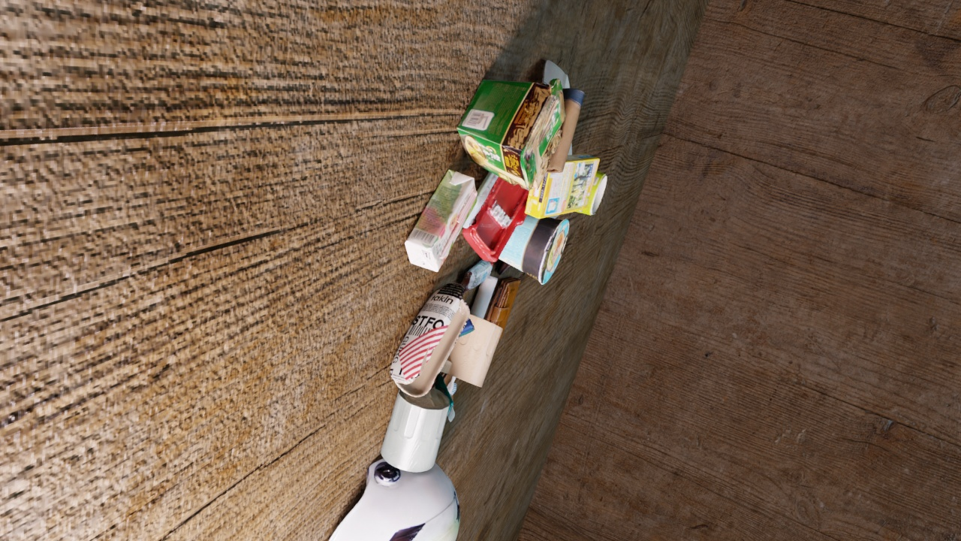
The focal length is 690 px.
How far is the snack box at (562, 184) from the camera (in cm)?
106.5
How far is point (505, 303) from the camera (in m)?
1.329
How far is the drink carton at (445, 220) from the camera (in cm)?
86.8
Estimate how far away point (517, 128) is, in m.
0.825
